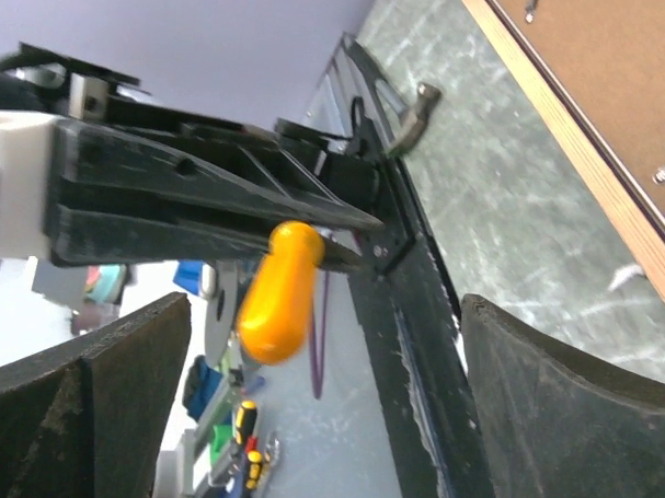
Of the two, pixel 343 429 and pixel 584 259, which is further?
pixel 343 429

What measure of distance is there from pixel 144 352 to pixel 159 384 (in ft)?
0.045

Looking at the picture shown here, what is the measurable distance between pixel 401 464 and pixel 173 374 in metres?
0.301

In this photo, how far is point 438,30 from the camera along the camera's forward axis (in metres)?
0.458

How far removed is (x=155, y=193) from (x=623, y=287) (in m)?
0.235

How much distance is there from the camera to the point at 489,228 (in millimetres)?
347

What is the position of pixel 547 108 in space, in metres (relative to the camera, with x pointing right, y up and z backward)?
(0.136, 0.089, -0.296)

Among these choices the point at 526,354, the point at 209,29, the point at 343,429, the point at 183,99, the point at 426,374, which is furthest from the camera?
the point at 183,99

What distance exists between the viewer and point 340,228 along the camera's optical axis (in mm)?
200

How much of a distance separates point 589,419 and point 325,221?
138 millimetres

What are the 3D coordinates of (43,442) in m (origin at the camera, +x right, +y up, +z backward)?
(-0.046, -0.031, -0.077)

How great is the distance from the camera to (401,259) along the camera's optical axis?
440 mm

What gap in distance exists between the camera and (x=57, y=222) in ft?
0.611

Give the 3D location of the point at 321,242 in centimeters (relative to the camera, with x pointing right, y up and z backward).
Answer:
(-0.4, 0.3, -18.1)

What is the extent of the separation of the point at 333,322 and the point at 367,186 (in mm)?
166

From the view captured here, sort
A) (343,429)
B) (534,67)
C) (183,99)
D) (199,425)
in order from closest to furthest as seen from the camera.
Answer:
(534,67) < (343,429) < (183,99) < (199,425)

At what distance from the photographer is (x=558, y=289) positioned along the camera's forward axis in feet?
0.930

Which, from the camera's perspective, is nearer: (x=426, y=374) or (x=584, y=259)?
(x=584, y=259)

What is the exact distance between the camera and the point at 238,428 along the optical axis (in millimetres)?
698

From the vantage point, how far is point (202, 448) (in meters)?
0.927

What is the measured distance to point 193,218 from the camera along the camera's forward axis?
0.647ft

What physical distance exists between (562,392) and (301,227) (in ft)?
0.381

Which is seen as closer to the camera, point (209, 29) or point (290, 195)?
point (290, 195)
